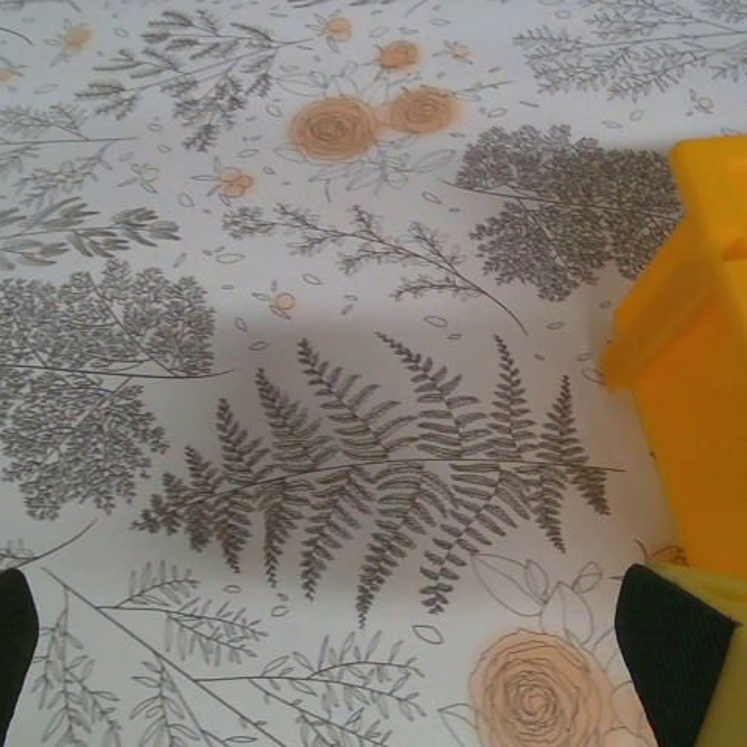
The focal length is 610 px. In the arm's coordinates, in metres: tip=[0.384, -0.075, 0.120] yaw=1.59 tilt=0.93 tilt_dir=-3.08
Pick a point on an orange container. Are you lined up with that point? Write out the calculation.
Orange container: pixel (710, 322)
Spot straight below the gripper: (344, 641)
Error right in the image ≈ 0.101 m
Error up in the image ≈ 0.073 m
Image right, in the arm's axes = (cos(yaw), sin(yaw)) = (cos(1.59), sin(1.59)) = (-0.019, 1.000)
Image up, in the arm's axes = (-sin(yaw), cos(yaw)) = (-1.000, -0.019)
Move = error right × image right + error up × image up = 0.101 × (-0.019, 1.000) + 0.073 × (-1.000, -0.019) = (-0.075, 0.100) m
Goal = tip + move = (0.384, -0.075) + (-0.075, 0.100) = (0.309, 0.025) m
Length of the move = √((-0.075)² + 0.100²) = 0.125 m
Lined up (within 0.02 m)? 0.125 ≥ 0.02, so no
